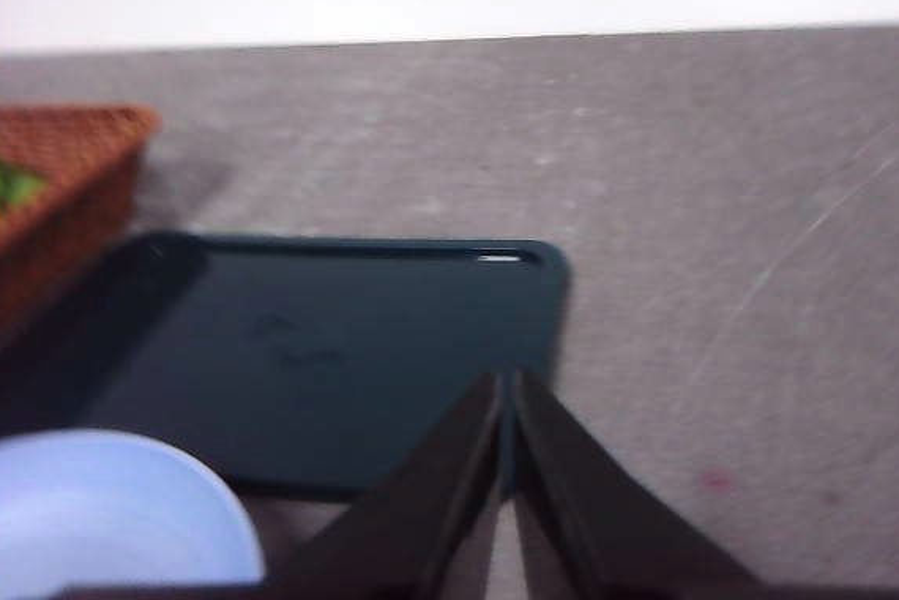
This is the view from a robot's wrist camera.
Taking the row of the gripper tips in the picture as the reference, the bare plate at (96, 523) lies below it.
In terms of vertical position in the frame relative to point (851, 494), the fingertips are further up.
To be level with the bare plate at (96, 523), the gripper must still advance 100 millimetres.
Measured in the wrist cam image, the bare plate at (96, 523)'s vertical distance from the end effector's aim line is 127 millimetres down.
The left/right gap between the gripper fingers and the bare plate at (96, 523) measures 150 millimetres to the left.
